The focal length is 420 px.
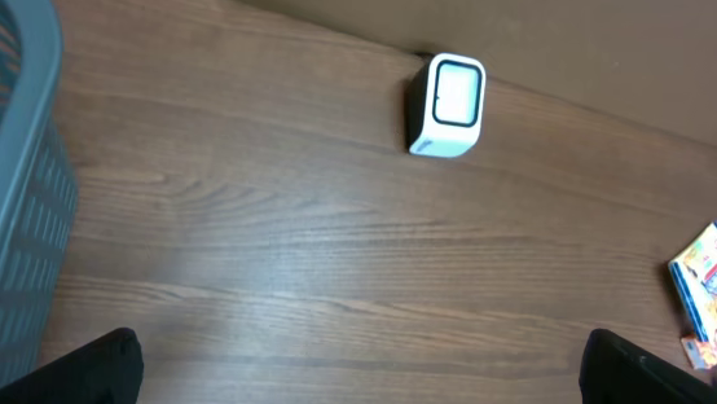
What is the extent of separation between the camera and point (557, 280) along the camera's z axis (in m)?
0.661

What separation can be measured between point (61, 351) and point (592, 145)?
32.70 inches

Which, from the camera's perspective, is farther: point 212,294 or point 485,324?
point 485,324

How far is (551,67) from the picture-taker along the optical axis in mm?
669

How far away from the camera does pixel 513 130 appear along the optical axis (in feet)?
2.270

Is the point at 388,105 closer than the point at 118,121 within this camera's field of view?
No

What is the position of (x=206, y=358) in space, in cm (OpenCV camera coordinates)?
(-16.7, 17.1, 45.6)

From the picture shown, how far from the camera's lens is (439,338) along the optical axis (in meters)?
0.564

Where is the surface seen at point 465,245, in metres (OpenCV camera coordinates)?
(0.155, 0.063, 0.611)

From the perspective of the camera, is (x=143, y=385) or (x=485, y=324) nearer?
(x=143, y=385)

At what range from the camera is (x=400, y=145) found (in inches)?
23.88

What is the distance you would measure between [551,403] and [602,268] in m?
0.240

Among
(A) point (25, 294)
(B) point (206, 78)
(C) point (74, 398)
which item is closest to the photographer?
(C) point (74, 398)

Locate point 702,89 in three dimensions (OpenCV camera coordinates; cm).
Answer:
(57.3, -18.7, 70.1)

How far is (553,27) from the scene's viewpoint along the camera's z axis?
0.579 meters

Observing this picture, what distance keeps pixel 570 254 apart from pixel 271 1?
1.944 ft

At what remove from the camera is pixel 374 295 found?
1.781ft

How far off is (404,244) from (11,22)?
18.06 inches

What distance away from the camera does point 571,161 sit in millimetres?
727

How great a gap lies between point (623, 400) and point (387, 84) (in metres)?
0.579

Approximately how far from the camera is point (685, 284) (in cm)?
71.0

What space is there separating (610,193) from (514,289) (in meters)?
0.286

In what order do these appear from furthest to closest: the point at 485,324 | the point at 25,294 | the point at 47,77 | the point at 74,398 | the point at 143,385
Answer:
the point at 485,324 → the point at 143,385 → the point at 25,294 → the point at 47,77 → the point at 74,398
